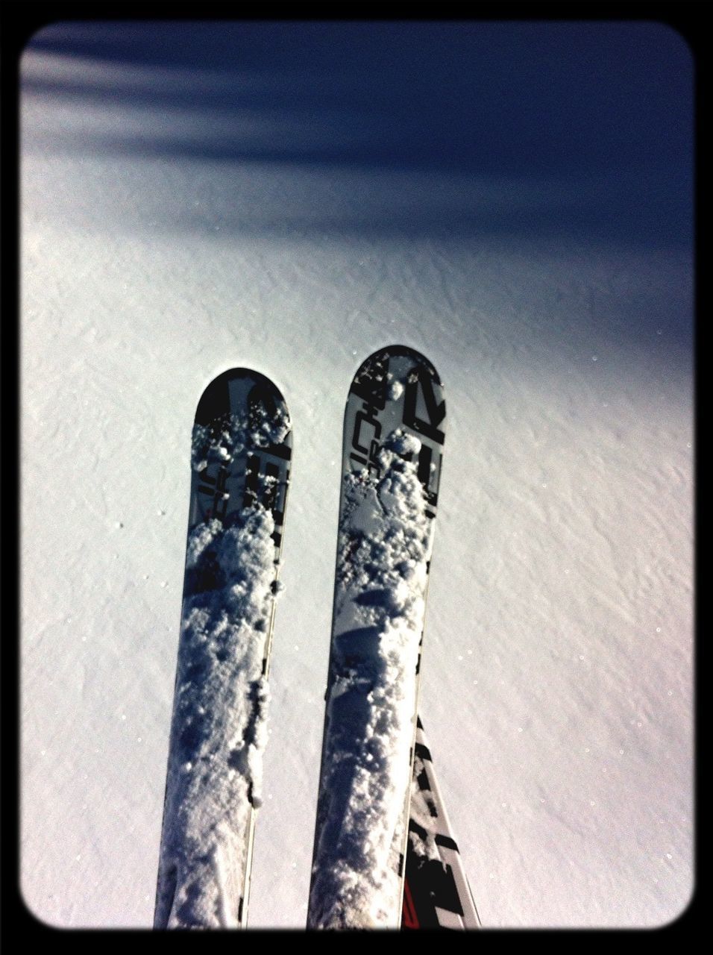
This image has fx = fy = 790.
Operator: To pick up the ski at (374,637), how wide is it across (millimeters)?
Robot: I'd say 101 millimeters.
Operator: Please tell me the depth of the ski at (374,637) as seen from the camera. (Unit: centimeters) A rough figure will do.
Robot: Looks like 93 centimeters.
